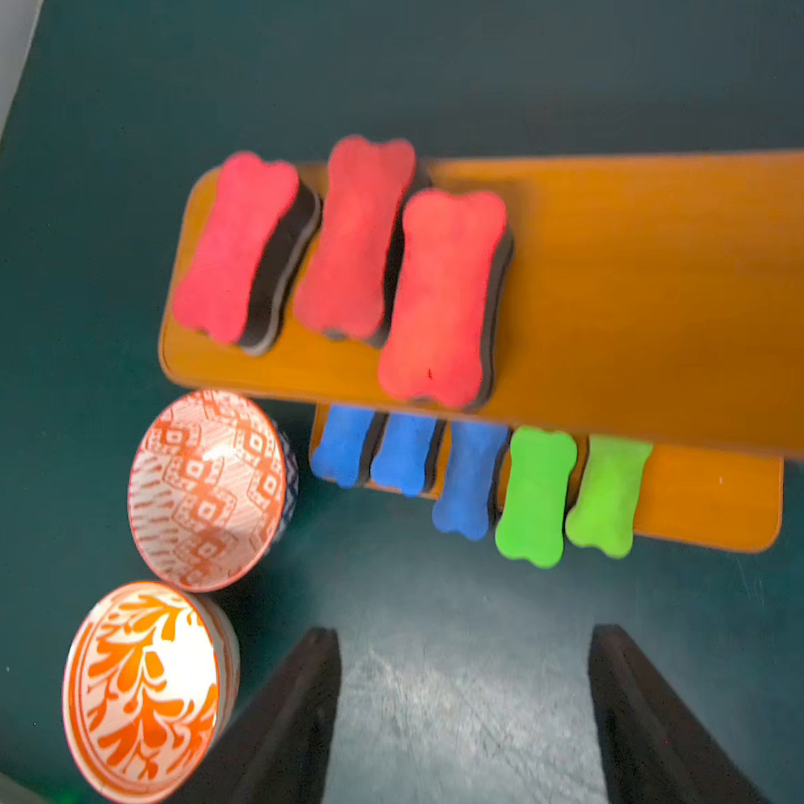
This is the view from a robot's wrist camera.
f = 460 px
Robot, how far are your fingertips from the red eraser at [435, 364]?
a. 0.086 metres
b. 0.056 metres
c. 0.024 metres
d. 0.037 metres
a
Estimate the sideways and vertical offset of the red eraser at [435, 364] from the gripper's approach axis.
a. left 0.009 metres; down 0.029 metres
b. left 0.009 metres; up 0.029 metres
b
